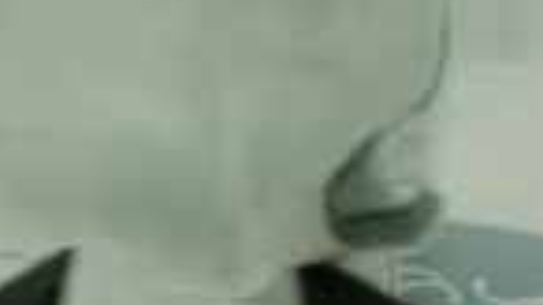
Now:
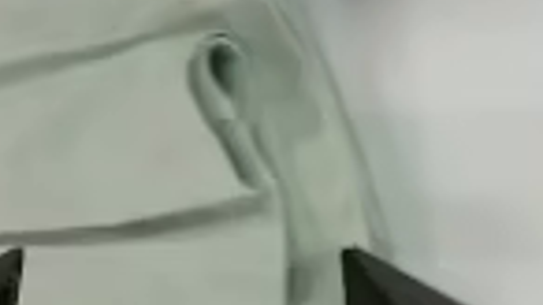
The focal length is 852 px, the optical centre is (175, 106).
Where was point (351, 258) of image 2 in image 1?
on the gripper
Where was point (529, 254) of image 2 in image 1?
out of view
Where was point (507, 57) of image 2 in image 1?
out of view
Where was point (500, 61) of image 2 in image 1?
out of view
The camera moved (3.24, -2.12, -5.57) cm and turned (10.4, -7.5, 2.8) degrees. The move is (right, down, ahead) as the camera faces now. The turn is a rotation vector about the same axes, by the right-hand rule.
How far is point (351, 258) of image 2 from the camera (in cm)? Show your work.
Match in image 1: it moves with the camera, so can't triangulate
Depth ≈ 19.1 cm
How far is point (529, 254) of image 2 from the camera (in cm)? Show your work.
Match in image 1: out of view, so can't triangulate
Depth ≈ 19.7 cm
